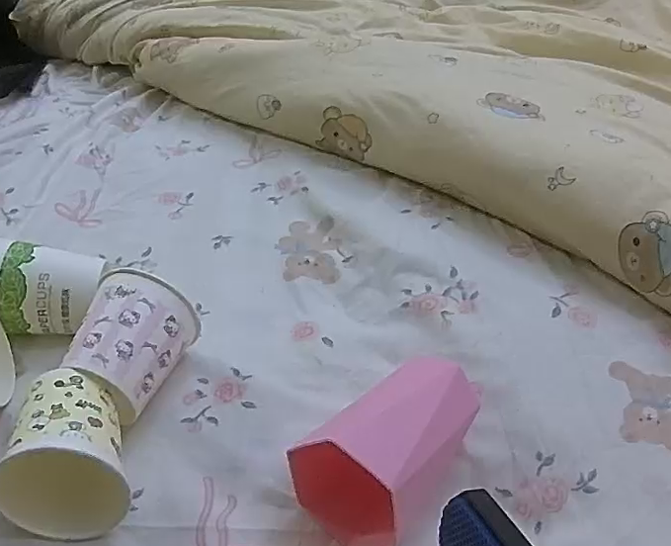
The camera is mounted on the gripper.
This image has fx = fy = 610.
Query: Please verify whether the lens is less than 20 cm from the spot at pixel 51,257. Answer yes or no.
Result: no
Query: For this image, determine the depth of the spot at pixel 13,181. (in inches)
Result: approx. 21.6 in
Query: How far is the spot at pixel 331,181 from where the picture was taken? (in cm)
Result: approx. 53.7 cm
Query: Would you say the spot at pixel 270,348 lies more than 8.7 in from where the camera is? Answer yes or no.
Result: yes
